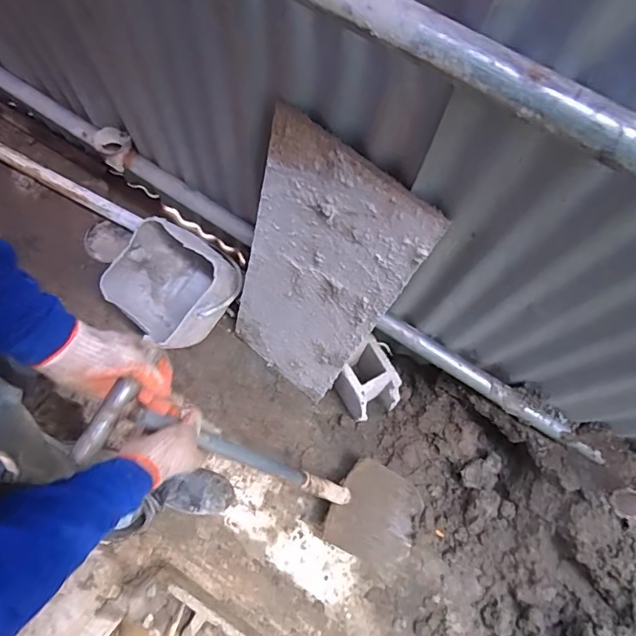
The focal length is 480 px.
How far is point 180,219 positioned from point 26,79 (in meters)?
0.537

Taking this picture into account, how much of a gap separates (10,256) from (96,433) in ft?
0.791

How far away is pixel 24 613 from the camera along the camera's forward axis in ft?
1.252

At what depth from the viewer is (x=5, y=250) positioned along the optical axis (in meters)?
0.466

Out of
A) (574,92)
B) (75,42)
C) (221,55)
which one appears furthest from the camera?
(75,42)

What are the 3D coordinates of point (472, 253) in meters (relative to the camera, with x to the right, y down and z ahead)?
(0.264, -0.111, 0.828)

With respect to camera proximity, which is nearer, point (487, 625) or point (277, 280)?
point (277, 280)

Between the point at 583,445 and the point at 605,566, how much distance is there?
0.269 metres

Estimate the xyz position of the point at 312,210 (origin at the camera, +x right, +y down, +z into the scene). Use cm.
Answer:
(-0.9, -19.1, 85.5)

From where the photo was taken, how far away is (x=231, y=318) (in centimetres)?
142.9

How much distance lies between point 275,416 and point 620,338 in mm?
880

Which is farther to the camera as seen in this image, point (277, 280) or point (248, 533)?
point (248, 533)

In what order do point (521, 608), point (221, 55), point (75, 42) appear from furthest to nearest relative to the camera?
point (521, 608)
point (75, 42)
point (221, 55)

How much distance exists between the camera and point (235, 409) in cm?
135.9

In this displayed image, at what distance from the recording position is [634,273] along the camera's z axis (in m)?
0.640

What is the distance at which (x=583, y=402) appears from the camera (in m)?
0.996

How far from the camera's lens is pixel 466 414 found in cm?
126.8

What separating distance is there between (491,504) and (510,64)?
1.079 metres

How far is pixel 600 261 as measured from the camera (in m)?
0.663

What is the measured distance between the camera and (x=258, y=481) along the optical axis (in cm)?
131.2

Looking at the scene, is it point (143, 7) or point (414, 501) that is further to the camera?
point (414, 501)

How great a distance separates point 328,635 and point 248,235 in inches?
40.41

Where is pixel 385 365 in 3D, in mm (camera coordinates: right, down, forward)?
(170, 121, 1220)
